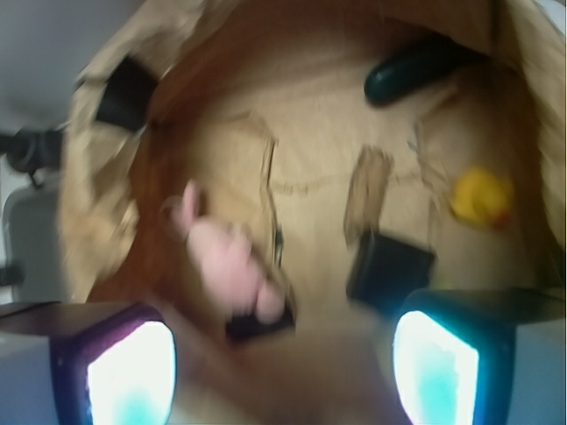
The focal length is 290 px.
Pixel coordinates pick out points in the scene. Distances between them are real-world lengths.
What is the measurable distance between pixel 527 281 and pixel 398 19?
180 mm

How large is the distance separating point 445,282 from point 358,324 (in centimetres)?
6.3

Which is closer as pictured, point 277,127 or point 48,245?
point 277,127

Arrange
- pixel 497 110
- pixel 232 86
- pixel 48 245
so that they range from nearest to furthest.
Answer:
pixel 497 110, pixel 232 86, pixel 48 245

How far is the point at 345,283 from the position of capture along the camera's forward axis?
20.1cm

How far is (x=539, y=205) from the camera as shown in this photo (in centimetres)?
15.9

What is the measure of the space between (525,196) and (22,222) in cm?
46.0

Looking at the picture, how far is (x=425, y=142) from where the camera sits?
0.610 feet

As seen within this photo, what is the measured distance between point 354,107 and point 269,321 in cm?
15.8

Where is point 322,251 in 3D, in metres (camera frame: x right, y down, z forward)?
(0.037, 0.025, 0.207)

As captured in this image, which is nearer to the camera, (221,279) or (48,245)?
(221,279)

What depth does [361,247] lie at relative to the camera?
0.612 feet

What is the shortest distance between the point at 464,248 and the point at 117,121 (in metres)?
0.22

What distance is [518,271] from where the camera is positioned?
16.9cm

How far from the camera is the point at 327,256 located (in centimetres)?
20.6

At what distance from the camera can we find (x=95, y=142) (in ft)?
0.47

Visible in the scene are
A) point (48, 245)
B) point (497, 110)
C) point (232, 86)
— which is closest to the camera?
point (497, 110)

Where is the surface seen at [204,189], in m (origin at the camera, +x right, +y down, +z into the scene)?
(-0.051, -0.022, 0.229)

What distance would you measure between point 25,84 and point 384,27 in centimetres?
30.7

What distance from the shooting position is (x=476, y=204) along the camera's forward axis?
0.17m

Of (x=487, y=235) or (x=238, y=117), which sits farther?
(x=238, y=117)

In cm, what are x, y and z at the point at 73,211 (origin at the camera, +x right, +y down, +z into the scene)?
(-9.8, -0.3, 14.3)

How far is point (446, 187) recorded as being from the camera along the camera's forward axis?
0.598 feet
